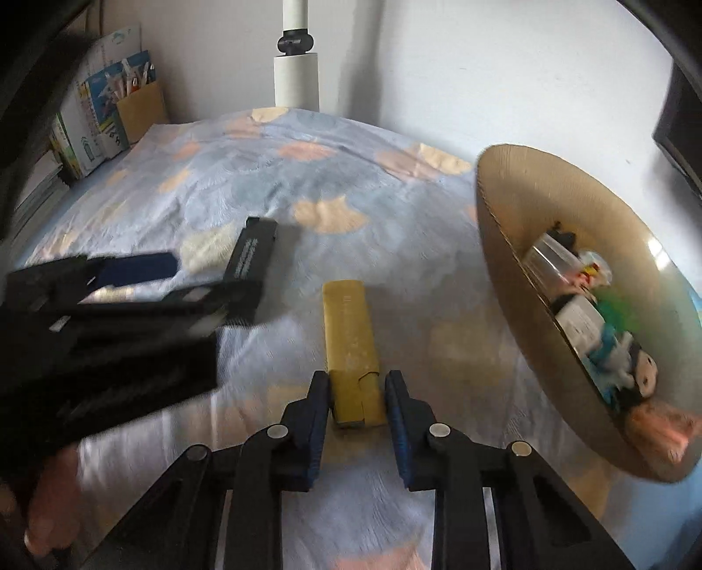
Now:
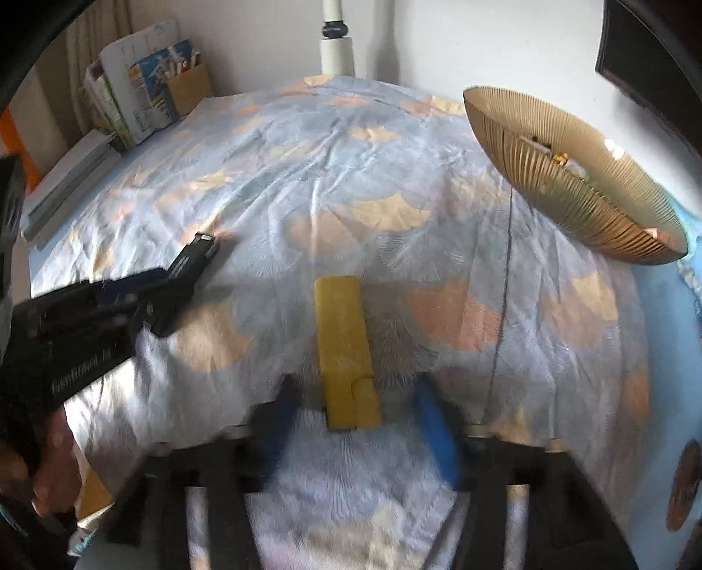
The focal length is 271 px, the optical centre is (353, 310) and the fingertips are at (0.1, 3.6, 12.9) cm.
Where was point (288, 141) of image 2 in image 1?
[208, 223]
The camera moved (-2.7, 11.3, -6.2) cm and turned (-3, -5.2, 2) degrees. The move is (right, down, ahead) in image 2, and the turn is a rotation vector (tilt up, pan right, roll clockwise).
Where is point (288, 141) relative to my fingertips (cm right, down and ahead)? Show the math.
Same point in image 1: (208, 223)
Lens distortion: too large to triangulate
Depth ~ 24.9 cm
Right of the camera ~ -7.2 cm
Down from the camera ~ -18.6 cm
Offset = (right, down, depth) - fingertips = (-7.2, -18.6, 24.9) - (0.1, 3.6, 12.9) = (-7.3, -22.2, 12.0) cm
Would closing now pinch that exact spot? no
